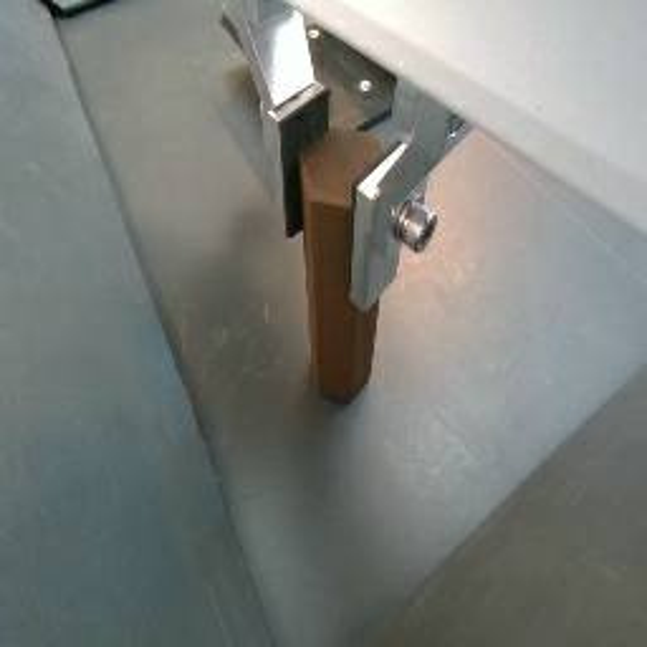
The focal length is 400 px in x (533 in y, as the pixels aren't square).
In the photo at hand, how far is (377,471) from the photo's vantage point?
190mm

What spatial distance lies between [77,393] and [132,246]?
0.332 feet

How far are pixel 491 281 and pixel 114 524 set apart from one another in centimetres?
21.3

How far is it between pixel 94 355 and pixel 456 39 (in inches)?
6.79

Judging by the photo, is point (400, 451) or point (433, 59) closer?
point (433, 59)

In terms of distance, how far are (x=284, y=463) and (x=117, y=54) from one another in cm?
34.6

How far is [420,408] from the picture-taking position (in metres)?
0.202

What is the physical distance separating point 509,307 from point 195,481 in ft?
0.597

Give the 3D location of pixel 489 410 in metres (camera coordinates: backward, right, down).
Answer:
(-0.200, 0.088, 0.033)

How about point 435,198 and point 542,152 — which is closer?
point 542,152

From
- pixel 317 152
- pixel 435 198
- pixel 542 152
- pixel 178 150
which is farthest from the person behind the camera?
pixel 178 150

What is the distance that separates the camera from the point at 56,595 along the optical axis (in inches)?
4.67

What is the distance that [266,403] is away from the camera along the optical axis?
20.8 cm

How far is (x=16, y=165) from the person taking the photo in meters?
0.223

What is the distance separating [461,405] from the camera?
201 mm

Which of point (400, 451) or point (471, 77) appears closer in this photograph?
point (471, 77)

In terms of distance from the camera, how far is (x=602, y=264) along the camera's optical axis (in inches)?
9.27

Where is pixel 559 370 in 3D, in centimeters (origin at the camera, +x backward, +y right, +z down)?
(-20.7, 12.9, 1.9)

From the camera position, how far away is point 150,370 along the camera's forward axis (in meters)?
0.193

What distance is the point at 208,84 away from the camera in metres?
0.339

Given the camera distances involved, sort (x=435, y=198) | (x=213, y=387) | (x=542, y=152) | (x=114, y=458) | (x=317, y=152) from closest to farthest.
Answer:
(x=542, y=152), (x=317, y=152), (x=114, y=458), (x=213, y=387), (x=435, y=198)

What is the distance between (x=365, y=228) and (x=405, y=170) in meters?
0.017

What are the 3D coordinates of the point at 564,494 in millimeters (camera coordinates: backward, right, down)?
(-159, 101, 52)
